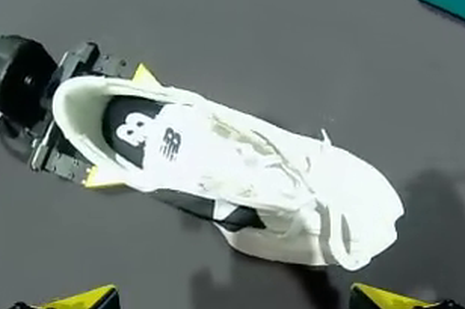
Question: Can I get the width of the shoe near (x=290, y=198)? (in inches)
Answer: I'd estimate 3.1 inches.

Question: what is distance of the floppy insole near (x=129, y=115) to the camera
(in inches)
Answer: Somewhere near 10.6 inches.

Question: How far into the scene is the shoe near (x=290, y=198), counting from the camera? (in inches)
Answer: The depth is 8.3 inches.

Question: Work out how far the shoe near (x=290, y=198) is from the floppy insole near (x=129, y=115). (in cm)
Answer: ~15.8 centimeters

